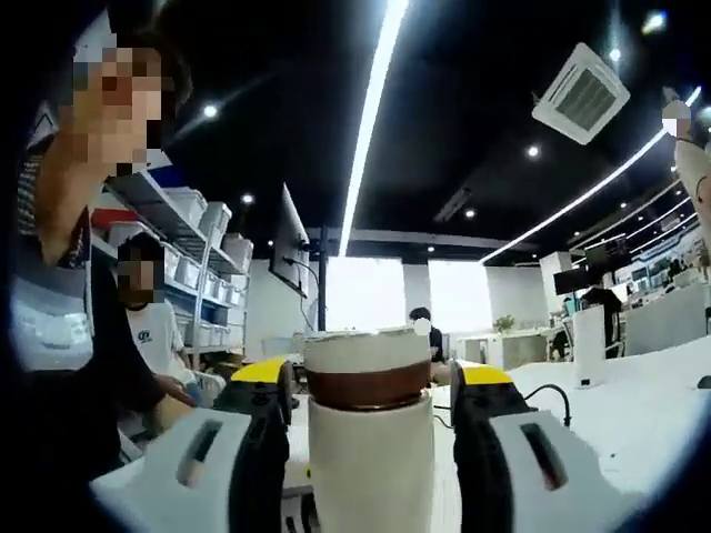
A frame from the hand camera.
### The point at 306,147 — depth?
Its depth is about 238.1 cm.

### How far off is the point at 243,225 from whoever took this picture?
Approximately 389.5 cm.

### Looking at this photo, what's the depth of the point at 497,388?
The point at 497,388 sits about 7.3 cm away.

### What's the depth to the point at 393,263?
The point at 393,263 sits about 502.6 cm away.

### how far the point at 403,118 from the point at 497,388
Close to 248.5 cm.

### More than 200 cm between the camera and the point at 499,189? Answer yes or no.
Yes

